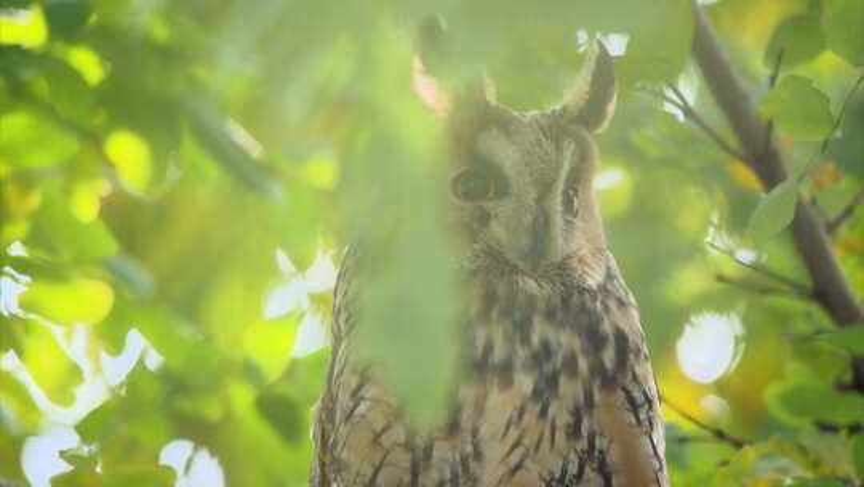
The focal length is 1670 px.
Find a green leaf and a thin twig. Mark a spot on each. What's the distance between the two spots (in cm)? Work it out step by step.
Green leaf: pixel (231, 149), depth ~ 61.7 cm
Thin twig: pixel (765, 271), depth ~ 72.8 cm
Offset across the image ~ 22.4 cm
Depth offset = 72.8 - 61.7 = 11.1 cm
Straight-line distance = sqrt(offset across the image**2 + depth offset**2) = sqrt(22.4**2 + 11.1**2) = 25.0 cm
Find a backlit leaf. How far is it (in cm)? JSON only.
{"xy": [69, 300], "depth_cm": 68.2}
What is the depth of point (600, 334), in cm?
73.5
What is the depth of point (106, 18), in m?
0.679
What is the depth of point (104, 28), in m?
0.676
